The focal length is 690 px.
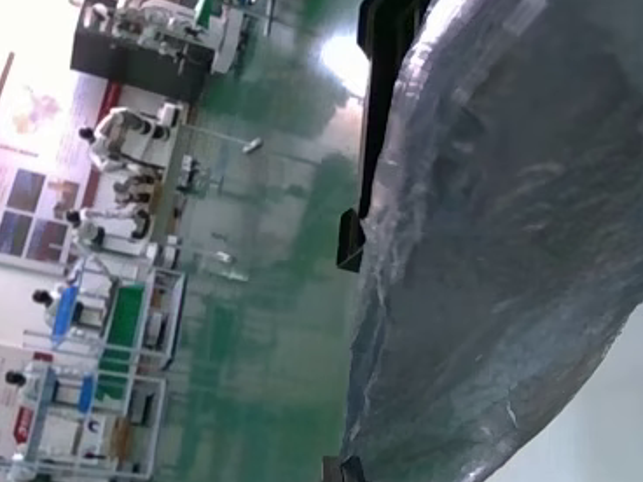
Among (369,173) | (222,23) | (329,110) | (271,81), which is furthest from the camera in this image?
(222,23)

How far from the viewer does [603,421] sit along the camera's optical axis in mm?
514

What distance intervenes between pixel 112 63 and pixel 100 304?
3033 millimetres

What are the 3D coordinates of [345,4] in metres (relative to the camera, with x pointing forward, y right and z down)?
(4.229, 0.147, -1.470)

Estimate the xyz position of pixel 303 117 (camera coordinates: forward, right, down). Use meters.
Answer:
(4.465, -0.119, -0.804)

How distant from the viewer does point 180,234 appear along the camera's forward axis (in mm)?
7820

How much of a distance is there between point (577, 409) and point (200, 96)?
8.425 m

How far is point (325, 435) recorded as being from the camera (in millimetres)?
2944

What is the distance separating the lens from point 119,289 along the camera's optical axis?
6.551 m

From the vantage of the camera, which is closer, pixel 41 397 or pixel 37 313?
pixel 41 397

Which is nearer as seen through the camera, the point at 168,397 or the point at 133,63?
the point at 168,397

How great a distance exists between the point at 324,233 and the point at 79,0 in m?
6.773

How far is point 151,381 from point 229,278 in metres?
1.752

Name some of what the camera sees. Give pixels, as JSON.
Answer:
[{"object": "bag", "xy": [547, 163]}]

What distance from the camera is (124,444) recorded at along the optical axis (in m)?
6.492

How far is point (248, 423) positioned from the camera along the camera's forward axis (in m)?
3.990

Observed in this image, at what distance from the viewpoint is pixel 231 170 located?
6.134 m

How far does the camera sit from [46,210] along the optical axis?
7909 mm
